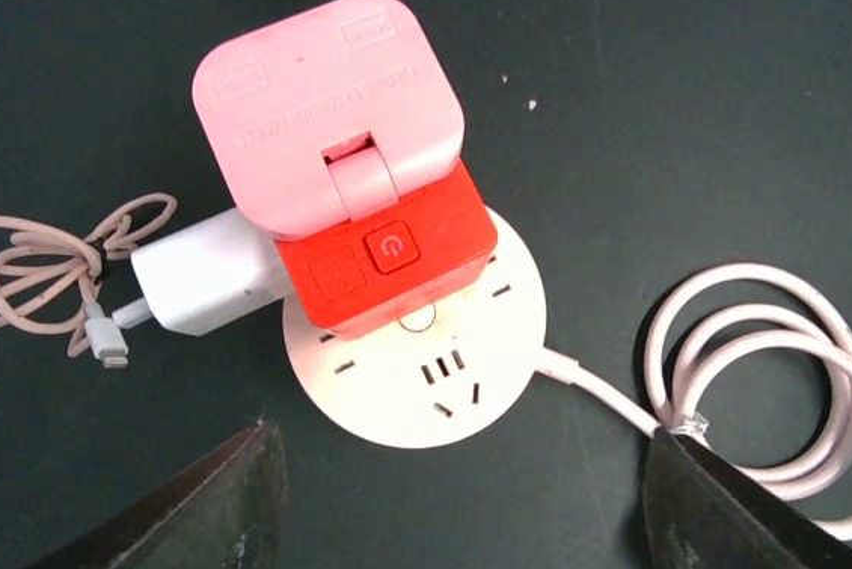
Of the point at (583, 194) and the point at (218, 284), the point at (218, 284) is higher.
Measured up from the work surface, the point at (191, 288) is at 7.4 centimeters.
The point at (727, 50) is 0.0 centimeters above the work surface.
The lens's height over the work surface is 25.5 centimeters.
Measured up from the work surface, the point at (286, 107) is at 10.3 centimeters.
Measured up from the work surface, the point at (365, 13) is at 10.2 centimeters.
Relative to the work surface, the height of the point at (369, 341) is 2.9 centimeters.
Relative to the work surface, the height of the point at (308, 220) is 10.1 centimeters.
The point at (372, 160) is 10.3 centimeters above the work surface.
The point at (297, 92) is 10.3 centimeters above the work surface.
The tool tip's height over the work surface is 15.6 centimeters.
